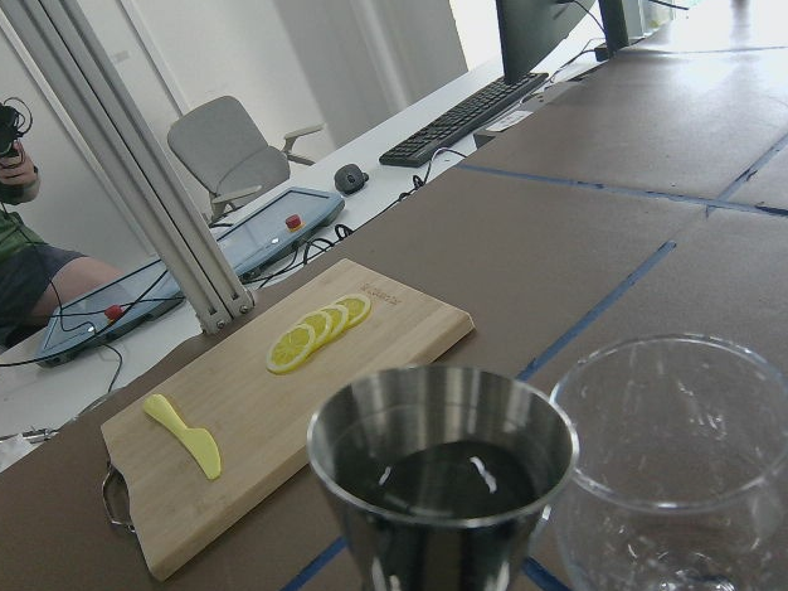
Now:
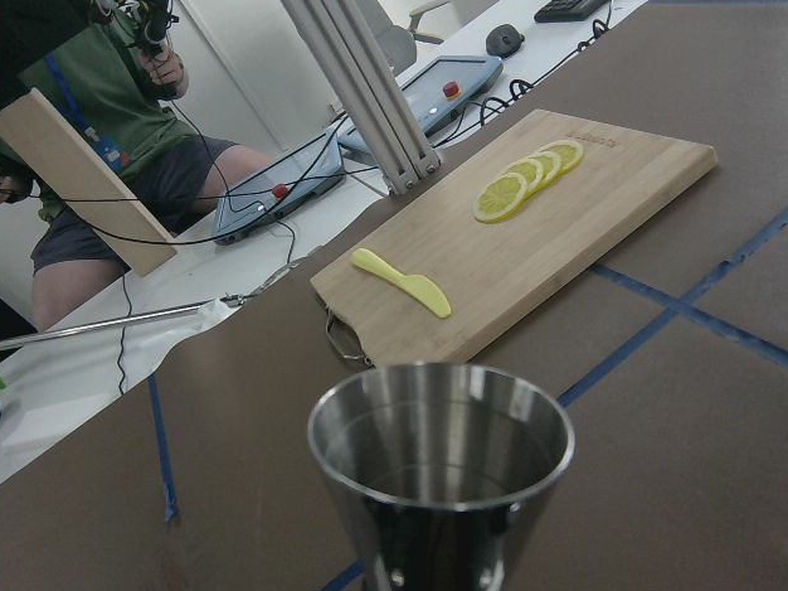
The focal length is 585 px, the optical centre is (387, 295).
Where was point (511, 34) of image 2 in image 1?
[356, 173]
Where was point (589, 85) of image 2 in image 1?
[393, 238]
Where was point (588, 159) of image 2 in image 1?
[372, 315]
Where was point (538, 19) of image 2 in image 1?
[382, 161]
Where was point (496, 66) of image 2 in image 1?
[338, 202]
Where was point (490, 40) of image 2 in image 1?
[337, 177]
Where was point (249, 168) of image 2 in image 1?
[90, 284]
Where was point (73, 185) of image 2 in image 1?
out of view
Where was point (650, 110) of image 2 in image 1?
[435, 269]
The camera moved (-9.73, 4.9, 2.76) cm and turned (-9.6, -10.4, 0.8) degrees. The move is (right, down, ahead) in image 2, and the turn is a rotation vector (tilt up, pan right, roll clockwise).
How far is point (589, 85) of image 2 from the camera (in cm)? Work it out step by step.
Match in image 1: (393, 238)
Lens distortion: small
Without the rotation = (393, 238) rotated by (9.6, 10.4, -0.8) degrees = (501, 133)
Shift in x = 501 - 589 = -88 px
Pixels from centre = 501 - 387 = 114 px
Depth = (focal length * move right - pixels from centre * move ahead) / shift = (585 * (-9.73) - 114 * 2.76) / (-88) = (-5692.05 - 314.64) / (-88) = -6006.69 / (-88) = 68.3 cm
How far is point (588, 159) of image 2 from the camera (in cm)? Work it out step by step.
Match in image 1: (372, 315)
Lens distortion: small
Without the rotation = (372, 315) rotated by (9.6, 10.4, -0.8) degrees = (479, 215)
Shift in x = 479 - 588 = -109 px
Pixels from centre = 479 - 387 = 92 px
Depth = (focal length * move right - pixels from centre * move ahead) / shift = (585 * (-9.73) - 92 * 2.76) / (-109) = (-5692.05 - 253.92) / (-109) = -5945.97 / (-109) = 54.6 cm
